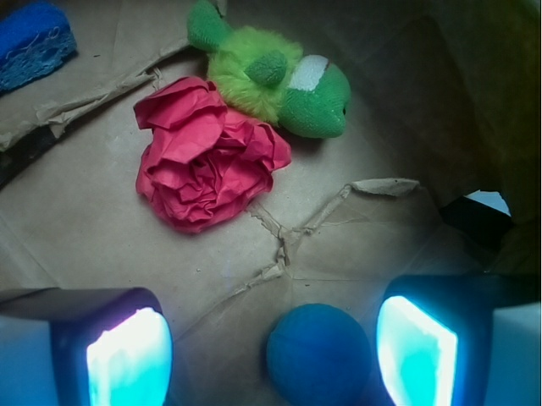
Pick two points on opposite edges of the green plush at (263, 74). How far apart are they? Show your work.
Real size ≈ 7.1 cm
Edges: (188, 39), (345, 112)
Size in the image = √((345 − 188)² + (112 − 39)²) = 173 px
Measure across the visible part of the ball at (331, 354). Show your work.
Real size ≈ 4.0 cm
Edges: (266, 354), (371, 354)
Size in the image = 371 − 266 = 105 px
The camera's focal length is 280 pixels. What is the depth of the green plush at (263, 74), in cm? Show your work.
Depth = focal length × real size ÷ size in the image = 280 × 7.1 ÷ 173 = 11.5 cm
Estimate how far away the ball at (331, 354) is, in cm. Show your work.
Depth = focal length × real size ÷ size in the image = 280 × 4.0 ÷ 105 = 10.7 cm
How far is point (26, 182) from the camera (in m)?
0.115
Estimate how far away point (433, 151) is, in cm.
13.4
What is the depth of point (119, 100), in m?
0.125
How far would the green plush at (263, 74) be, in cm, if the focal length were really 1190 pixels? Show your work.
Depth = focal length × real size ÷ size in the image = 1190 × 7.1 ÷ 173 = 48.8 cm
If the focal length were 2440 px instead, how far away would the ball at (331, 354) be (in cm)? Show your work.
Depth = focal length × real size ÷ size in the image = 2440 × 4.0 ÷ 105 = 93.0 cm
